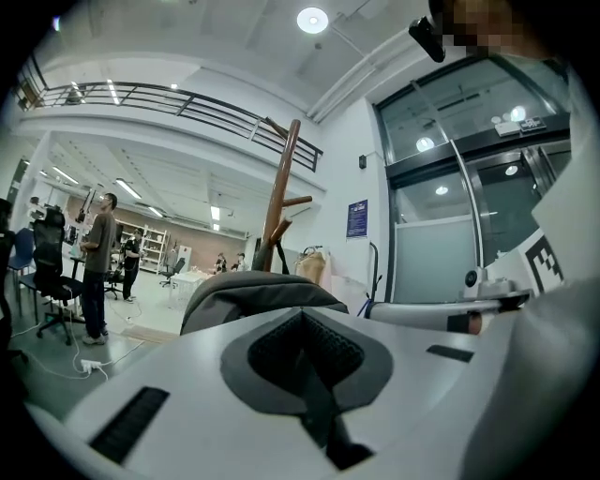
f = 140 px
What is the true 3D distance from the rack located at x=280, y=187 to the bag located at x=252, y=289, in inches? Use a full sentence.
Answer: The bag located at x=252, y=289 lies at a distance from the rack located at x=280, y=187 of about 10.0 inches.
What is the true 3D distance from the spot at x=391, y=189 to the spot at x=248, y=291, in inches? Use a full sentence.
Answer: The spot at x=248, y=291 lies at a distance from the spot at x=391, y=189 of about 81.8 inches.
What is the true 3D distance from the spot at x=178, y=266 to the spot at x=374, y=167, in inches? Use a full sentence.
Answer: The spot at x=374, y=167 lies at a distance from the spot at x=178, y=266 of about 235.3 inches.
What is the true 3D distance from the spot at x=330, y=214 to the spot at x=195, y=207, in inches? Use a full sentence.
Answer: The spot at x=195, y=207 lies at a distance from the spot at x=330, y=214 of about 164.2 inches.
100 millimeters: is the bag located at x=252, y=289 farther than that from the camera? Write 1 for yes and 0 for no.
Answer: 1
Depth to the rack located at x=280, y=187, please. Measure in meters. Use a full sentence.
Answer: The distance between the lens and the rack located at x=280, y=187 is 0.341 meters.
